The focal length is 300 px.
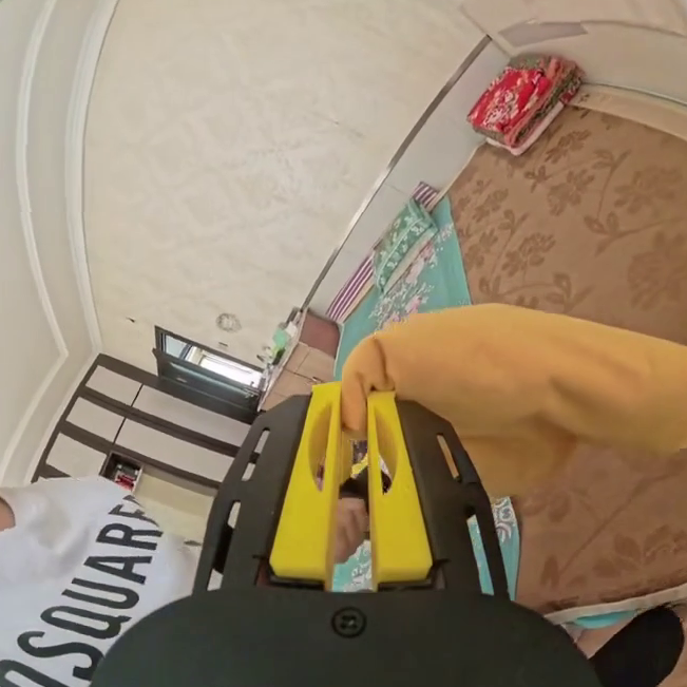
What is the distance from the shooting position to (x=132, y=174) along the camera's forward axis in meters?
1.63

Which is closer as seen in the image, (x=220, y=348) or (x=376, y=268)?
(x=376, y=268)

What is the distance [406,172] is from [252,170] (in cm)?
90.8

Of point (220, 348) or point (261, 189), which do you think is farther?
point (220, 348)

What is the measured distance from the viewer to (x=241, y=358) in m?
2.91

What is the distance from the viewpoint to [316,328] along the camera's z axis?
224.8 centimetres

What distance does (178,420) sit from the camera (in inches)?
124.61

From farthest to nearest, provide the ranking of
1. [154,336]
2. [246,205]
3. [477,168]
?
[154,336] → [246,205] → [477,168]

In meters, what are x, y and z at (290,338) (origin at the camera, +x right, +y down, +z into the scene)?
(-0.420, -0.047, 2.346)

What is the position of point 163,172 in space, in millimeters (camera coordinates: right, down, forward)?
(-1193, -1195, 1637)

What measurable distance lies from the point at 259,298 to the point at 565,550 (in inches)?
93.99

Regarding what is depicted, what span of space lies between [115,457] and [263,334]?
2.31 m

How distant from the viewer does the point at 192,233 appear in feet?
6.47

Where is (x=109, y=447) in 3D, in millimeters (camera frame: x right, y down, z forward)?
(-2677, 1071, 2597)

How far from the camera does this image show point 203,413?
335.7 cm

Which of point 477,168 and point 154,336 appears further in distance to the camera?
point 154,336

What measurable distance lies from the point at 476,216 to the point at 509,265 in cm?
42.0

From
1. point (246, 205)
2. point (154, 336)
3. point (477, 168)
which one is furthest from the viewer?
point (154, 336)

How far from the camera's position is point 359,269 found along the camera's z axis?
2043 millimetres

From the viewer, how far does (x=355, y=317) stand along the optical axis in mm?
2100

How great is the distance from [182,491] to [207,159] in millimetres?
3378

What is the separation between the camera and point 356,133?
1.44 m

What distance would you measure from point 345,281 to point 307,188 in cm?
70.5
